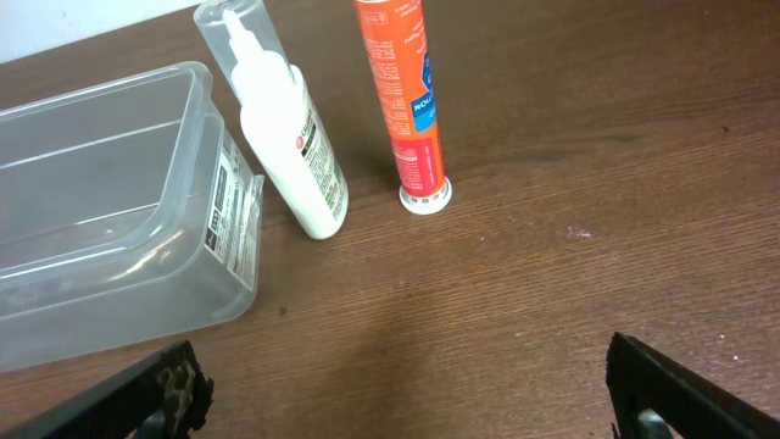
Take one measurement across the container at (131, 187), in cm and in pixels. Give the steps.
Physical span ≈ 15.7 cm
Edge pixels: (89, 88), (146, 339)
Span in the image = √((146 - 89)² + (339 - 88)²) = 257 px
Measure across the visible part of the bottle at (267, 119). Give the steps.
Physical span ≈ 3.8 cm
Edge pixels: (243, 130), (310, 101)
Span in the image = √((310 - 243)² + (130 - 101)²) = 73 px
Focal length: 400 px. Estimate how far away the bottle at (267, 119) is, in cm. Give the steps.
Depth = focal length · physical span / span in the image = 400 · 3.8 / 73 = 20.8 cm
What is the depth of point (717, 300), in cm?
19.4
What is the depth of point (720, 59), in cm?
28.6
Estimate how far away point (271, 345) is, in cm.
22.9
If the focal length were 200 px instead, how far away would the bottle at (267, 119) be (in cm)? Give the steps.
Depth = focal length · physical span / span in the image = 200 · 3.8 / 73 = 10.4 cm
